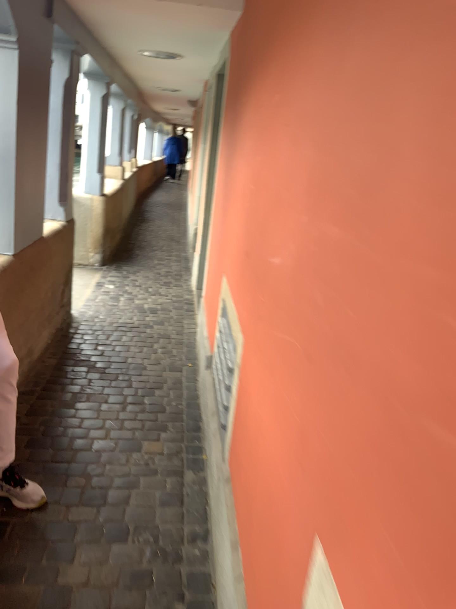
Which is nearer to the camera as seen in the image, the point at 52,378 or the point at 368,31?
the point at 368,31

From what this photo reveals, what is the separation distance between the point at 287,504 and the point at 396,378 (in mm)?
501

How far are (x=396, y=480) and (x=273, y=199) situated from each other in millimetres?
929

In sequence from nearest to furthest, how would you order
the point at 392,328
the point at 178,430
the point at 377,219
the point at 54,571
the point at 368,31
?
the point at 392,328 → the point at 377,219 → the point at 368,31 → the point at 54,571 → the point at 178,430

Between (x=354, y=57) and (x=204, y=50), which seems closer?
(x=354, y=57)

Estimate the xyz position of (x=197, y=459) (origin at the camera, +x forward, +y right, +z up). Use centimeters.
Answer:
(225, -13, -71)

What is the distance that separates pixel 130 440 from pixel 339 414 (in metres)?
1.82

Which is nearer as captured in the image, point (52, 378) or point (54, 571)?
point (54, 571)

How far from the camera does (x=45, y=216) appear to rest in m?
3.08

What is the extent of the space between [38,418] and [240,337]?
4.16ft

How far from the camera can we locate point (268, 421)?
45.5 inches

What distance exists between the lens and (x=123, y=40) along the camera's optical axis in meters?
3.75

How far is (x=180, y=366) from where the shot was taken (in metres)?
3.19

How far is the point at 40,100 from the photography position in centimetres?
242

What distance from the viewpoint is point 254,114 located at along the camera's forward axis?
5.84ft

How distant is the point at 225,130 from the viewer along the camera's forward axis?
2.68 m

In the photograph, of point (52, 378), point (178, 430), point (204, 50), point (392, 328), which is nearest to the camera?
point (392, 328)

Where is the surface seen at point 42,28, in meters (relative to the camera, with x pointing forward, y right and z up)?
(2.38, -0.86, 1.26)

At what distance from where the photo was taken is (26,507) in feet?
5.91

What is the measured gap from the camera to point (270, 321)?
4.02ft

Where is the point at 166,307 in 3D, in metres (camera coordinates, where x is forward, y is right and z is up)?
(4.27, -0.51, -0.08)

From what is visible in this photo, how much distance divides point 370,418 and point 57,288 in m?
3.06

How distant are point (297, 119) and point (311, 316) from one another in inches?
19.5
